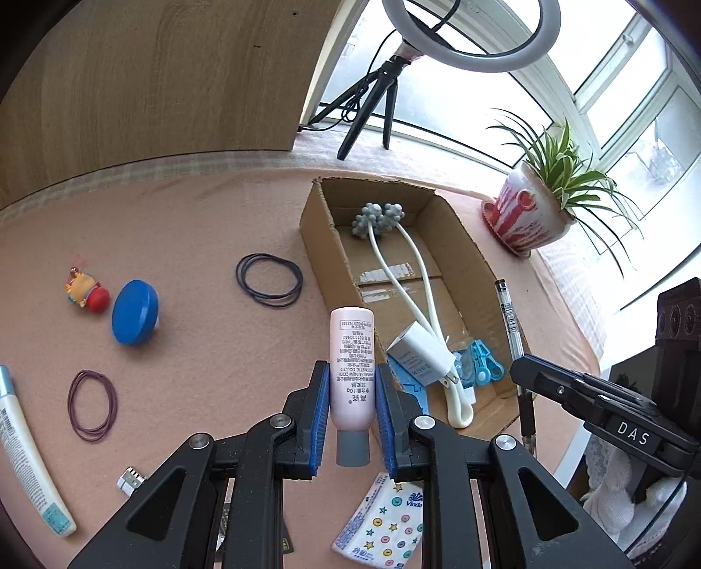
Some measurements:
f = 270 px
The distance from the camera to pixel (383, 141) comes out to 46.1 centimetres.
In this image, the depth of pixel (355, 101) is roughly 34.1 centimetres.
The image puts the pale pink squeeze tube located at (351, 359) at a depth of 11.3 centimetres.
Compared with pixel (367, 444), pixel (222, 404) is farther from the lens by 6.1 centimetres.
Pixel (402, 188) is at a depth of 28.3 centimetres.
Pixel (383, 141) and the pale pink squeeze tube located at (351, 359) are 48.6 centimetres apart.
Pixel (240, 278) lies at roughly 22.1 centimetres from the camera.
